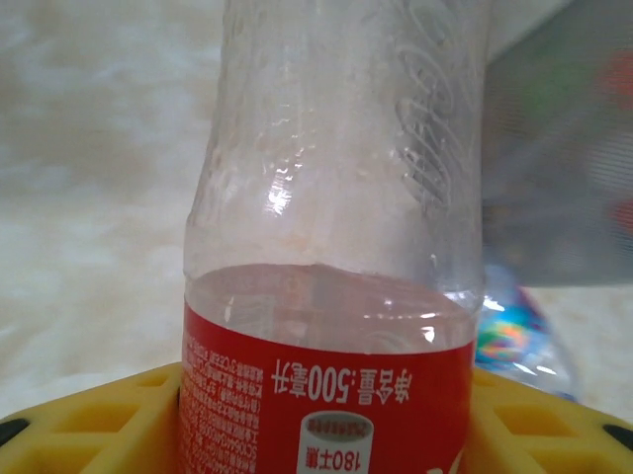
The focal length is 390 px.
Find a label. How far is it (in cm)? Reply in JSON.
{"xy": [269, 407], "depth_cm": 5.6}
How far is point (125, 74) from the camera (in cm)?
24.5
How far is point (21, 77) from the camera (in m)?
0.218
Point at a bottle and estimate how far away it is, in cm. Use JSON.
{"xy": [519, 348], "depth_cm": 27.3}
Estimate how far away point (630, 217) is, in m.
0.235
